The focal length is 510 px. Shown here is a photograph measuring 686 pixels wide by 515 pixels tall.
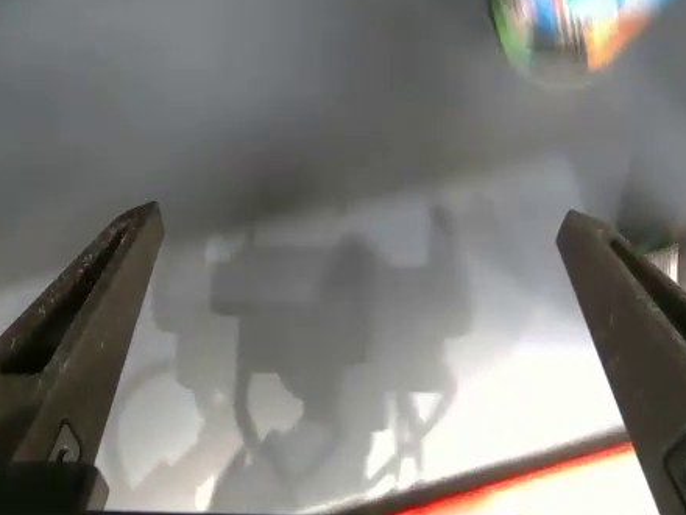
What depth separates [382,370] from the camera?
21.5 cm

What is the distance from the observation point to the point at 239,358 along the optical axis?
209mm

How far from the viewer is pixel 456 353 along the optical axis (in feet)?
0.720

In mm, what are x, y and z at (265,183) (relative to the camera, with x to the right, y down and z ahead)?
(-35, -33, 228)

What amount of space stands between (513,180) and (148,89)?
175 millimetres

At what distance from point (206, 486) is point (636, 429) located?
0.158 meters

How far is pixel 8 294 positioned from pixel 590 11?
27.3 centimetres

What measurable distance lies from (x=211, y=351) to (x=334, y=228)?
0.244 feet

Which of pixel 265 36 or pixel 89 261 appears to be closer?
pixel 89 261

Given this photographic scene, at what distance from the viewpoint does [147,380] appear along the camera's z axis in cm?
20.3

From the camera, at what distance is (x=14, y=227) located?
8.36 inches

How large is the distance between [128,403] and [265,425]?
5.6 cm

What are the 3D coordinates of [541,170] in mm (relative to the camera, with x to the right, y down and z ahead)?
(94, -41, 245)

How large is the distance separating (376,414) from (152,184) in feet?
0.454

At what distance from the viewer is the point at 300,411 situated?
207mm

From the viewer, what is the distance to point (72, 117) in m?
0.226

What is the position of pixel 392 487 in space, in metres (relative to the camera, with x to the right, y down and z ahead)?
(0.020, 0.092, 0.206)

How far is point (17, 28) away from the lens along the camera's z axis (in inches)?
9.15

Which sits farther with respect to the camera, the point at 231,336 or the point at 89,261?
the point at 231,336

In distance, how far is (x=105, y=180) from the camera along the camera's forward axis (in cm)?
22.1
